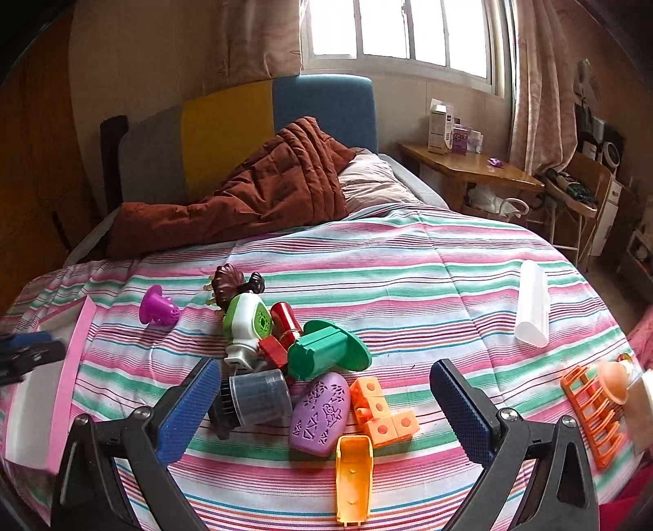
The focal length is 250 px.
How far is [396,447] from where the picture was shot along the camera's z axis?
0.168m

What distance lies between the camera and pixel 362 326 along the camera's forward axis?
27.0cm

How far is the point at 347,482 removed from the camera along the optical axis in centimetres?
14.9

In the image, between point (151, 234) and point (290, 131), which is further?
point (290, 131)

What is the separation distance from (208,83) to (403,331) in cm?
123.0

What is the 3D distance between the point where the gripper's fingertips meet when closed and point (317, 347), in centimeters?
6.6

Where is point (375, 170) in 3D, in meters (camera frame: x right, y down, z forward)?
(0.129, -0.294, 0.588)

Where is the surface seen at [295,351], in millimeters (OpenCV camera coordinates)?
(-23, 52, 194)

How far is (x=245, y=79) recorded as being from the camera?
0.714 meters

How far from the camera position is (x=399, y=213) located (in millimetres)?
456

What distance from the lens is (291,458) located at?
167 mm

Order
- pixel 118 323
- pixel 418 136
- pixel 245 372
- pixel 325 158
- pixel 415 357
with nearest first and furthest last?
pixel 245 372, pixel 415 357, pixel 118 323, pixel 325 158, pixel 418 136

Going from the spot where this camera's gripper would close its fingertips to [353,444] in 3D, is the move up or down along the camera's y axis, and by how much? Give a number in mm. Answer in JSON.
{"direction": "down", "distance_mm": 84}

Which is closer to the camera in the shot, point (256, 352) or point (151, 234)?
point (256, 352)

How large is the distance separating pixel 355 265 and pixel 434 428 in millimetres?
238

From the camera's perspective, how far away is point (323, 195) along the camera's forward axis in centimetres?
45.1

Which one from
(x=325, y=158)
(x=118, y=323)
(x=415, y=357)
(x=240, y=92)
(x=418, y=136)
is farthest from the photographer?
(x=418, y=136)

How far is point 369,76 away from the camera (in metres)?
0.861

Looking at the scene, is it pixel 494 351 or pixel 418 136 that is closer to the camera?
pixel 494 351

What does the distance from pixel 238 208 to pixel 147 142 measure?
0.824 meters

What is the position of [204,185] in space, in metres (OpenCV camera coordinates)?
(-0.466, -0.390, 0.842)

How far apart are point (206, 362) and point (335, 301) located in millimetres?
213

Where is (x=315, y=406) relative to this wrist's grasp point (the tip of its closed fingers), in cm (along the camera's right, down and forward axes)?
(-0.8, 5.7, 5.0)

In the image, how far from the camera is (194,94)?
31.70 inches

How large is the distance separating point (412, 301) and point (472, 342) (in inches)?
3.60

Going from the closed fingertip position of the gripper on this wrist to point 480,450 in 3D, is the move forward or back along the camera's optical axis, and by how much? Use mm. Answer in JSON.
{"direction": "back", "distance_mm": 70}

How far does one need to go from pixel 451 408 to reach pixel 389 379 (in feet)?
0.456
